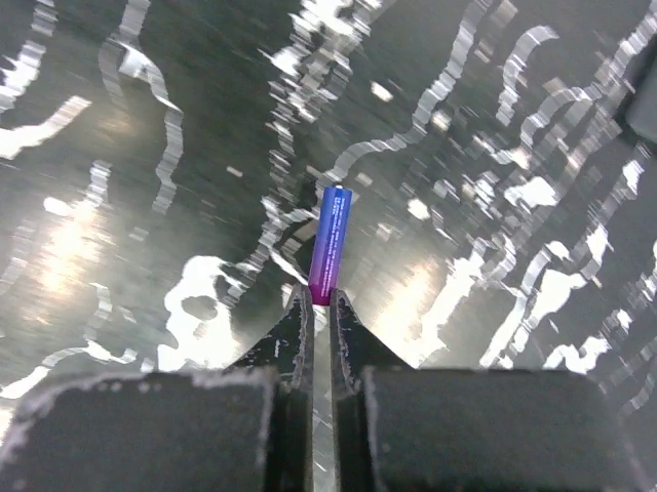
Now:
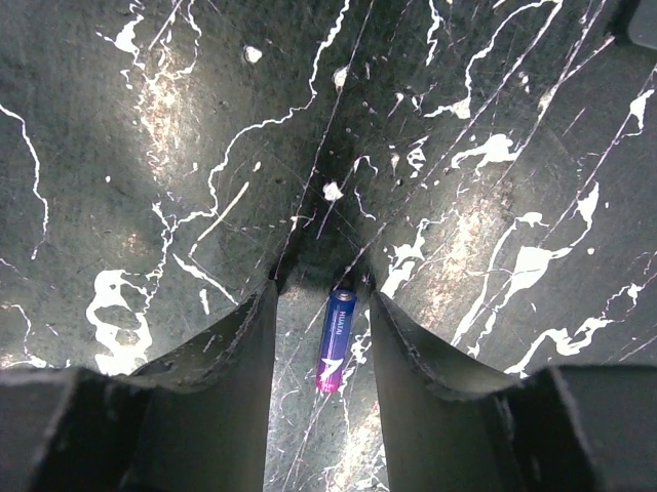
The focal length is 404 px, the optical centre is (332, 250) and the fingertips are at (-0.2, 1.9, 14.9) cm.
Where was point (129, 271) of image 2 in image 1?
[228, 261]
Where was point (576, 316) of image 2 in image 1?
[582, 335]
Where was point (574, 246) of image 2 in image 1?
[589, 280]
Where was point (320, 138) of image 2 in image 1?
[414, 161]
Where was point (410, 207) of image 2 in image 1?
[470, 226]
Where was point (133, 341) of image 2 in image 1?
[209, 335]
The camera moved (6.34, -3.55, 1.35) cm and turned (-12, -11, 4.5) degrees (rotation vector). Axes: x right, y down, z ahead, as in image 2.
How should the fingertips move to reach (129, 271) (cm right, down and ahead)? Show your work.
In image 1: (228, 261)
Lens distortion: small
Corrected for the turn = (228, 261) rotated by (12, 11, -4.5) degrees = (305, 181)
Shift in x = 305 − 129 = 176 px
Pixels from centre = 305 − 332 = -27 px
Depth = (focal length × move right − pixels from centre × move ahead) ÷ shift = (404 × 6.34 − (-27) × 1.35) ÷ 176 = (2561.36 − (-36.45)) ÷ 176 = 2597.81 ÷ 176 = 14.8 cm
Right of the camera = (x − centre x) × depth ÷ focal length = (129 − 332) × 14.8 ÷ 404 = -7.4 cm
Down from the camera = (y − centre y) × depth ÷ focal length = (271 − 250) × 14.8 ÷ 404 = 0.8 cm
Offset = (right, down, depth) − fingertips = (-7.4, 0.8, 14.8) − (-0.2, 1.9, 14.9) = (-7.2, -1.1, -0.1) cm
Between the fingers? no
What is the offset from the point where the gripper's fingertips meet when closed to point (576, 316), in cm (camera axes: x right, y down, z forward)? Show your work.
In image 1: (582, 335)
Lens distortion: small
Corrected for the turn = (582, 335) rotated by (12, 11, -4.5) degrees = (703, 230)
Shift in x = 703 − 576 = 127 px
Pixels from centre = 703 − 332 = 371 px
Depth = (focal length × move right − pixels from centre × move ahead) ÷ shift = (404 × 6.34 − 371 × 1.35) ÷ 127 = (2561.36 − 500.85) ÷ 127 = 2060.51 ÷ 127 = 16.2 cm
Right of the camera = (x − centre x) × depth ÷ focal length = (576 − 332) × 16.2 ÷ 404 = 9.8 cm
Down from the camera = (y − centre y) × depth ÷ focal length = (316 − 250) × 16.2 ÷ 404 = 2.6 cm
Offset = (right, down, depth) − fingertips = (9.8, 2.6, 16.2) − (-0.2, 1.9, 14.9) = (10.0, 0.7, 1.3) cm
Between the fingers? no
